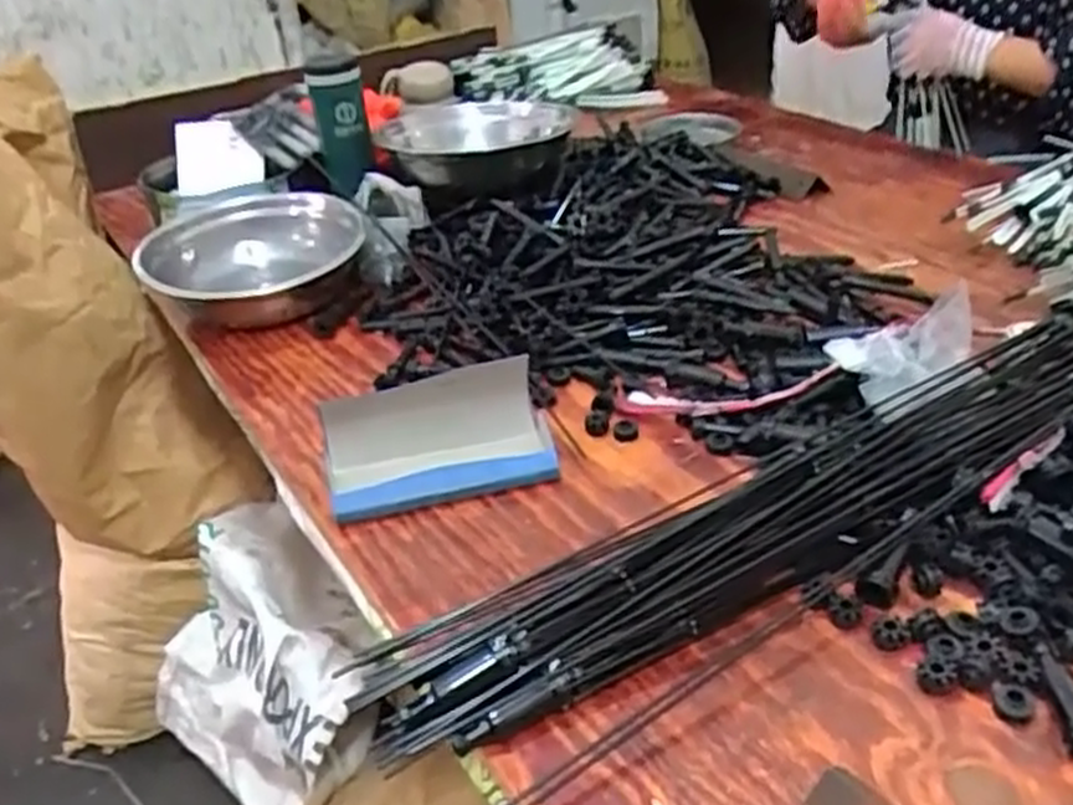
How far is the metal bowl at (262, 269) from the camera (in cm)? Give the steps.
Opposite edges: (139, 281), (363, 225)
Physical size ≈ 23.7 cm
Apparent size = √((363 - 139)² + (281 - 225)²) = 231 px
Focal length ≈ 950 px
Distance from the camera = focal length · physical size / apparent size = 950 · 23.7 / 231 = 97.5 cm
